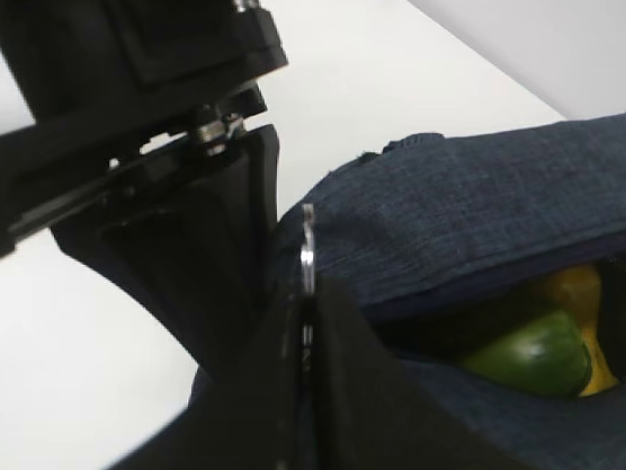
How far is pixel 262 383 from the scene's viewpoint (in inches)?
3.12

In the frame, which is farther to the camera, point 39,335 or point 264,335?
point 39,335

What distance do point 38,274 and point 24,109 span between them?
8.51 inches

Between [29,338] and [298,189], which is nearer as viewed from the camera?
[29,338]

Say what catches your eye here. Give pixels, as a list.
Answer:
- yellow pear (588, 309)
- smooth dark green cucumber (528, 355)

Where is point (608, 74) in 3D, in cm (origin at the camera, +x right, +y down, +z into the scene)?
(31.3, -17.0, 58.2)

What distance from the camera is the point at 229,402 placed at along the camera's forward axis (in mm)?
75

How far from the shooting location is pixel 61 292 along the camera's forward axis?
369 millimetres

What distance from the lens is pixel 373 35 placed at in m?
0.73

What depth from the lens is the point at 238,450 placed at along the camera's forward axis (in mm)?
64

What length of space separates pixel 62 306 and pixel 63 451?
0.322 feet

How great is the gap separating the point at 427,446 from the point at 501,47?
0.73m

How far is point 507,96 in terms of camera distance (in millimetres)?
649

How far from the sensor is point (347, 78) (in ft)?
2.09

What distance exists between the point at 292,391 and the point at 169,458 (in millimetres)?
21

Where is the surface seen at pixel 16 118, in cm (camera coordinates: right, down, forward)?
(-27.1, -10.6, 50.3)

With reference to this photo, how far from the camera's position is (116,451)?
30.0 cm

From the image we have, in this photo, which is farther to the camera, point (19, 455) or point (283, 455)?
point (19, 455)
